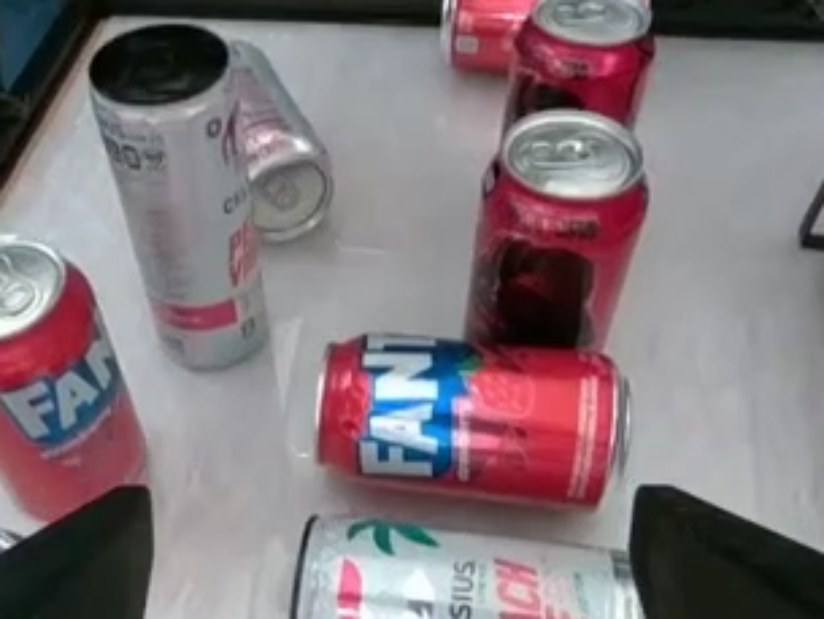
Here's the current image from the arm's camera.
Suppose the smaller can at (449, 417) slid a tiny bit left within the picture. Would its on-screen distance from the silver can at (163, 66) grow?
no
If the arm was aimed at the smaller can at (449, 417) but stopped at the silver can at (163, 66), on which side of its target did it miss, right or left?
left
